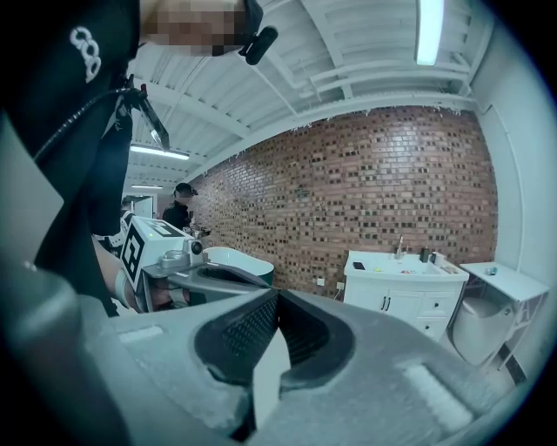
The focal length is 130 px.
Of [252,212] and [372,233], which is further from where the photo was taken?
[252,212]

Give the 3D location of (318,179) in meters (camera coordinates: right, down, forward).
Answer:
(0.367, -0.430, 1.253)

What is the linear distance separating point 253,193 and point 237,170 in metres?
0.555

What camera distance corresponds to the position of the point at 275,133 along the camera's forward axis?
4.835 feet

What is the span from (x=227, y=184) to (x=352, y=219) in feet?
6.389

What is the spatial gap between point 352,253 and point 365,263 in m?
0.183

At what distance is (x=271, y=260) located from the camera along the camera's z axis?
167.3 centimetres

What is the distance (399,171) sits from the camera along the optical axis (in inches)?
33.23

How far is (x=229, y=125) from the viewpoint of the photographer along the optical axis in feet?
4.815

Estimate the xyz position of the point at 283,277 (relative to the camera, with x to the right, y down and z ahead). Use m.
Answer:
(0.018, 0.710, 1.595)

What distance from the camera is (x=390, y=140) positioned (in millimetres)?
836

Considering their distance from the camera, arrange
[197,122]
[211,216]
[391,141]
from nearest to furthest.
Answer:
[391,141] → [197,122] → [211,216]

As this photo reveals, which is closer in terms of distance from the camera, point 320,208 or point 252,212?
point 320,208

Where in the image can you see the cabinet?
(409, 293)

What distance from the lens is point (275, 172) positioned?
152.5 cm

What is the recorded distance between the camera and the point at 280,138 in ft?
4.730

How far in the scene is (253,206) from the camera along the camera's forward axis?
5.802ft

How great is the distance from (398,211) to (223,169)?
253.6 cm
